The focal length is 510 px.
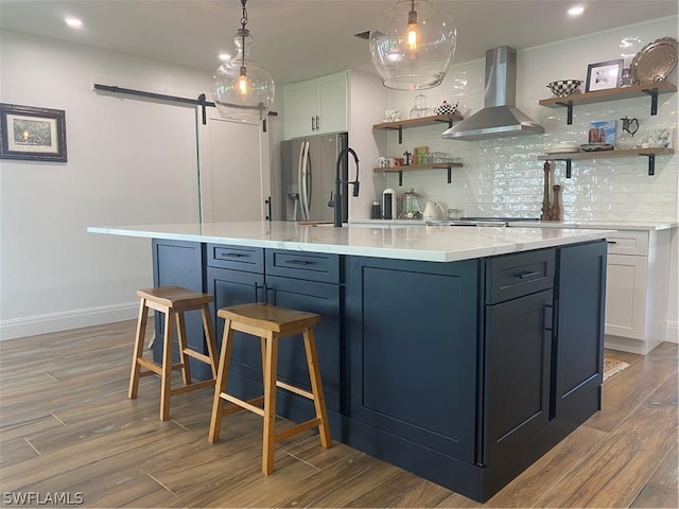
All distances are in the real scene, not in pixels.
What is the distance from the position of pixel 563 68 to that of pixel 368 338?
138 inches

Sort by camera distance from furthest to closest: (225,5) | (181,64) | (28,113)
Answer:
(181,64)
(28,113)
(225,5)

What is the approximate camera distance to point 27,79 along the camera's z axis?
13.6ft

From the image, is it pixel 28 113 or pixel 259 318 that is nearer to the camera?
pixel 259 318

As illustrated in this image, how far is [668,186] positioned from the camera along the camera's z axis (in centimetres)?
392

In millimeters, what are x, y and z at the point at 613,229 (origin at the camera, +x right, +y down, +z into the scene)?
(1952, -177, 3639)

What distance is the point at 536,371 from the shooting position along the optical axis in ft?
6.71

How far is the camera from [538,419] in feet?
6.85

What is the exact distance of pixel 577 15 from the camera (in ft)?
12.3

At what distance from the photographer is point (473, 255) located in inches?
63.4

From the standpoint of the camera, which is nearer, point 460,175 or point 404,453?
point 404,453

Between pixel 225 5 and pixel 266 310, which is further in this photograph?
pixel 225 5

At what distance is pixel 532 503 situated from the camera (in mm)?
1790

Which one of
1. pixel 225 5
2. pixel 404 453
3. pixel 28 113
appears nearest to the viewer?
pixel 404 453

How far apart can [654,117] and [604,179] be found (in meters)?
0.58

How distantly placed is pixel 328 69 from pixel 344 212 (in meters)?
1.49

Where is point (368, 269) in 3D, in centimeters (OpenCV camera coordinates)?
(12, 6, 207)

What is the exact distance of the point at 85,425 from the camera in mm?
2463

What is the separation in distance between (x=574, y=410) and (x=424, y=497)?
3.22ft

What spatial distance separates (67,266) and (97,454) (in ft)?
9.04

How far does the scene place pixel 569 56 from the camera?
4.34 meters

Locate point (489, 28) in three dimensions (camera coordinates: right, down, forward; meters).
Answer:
(1.18, -1.78, 4.02)

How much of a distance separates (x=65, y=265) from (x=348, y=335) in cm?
332
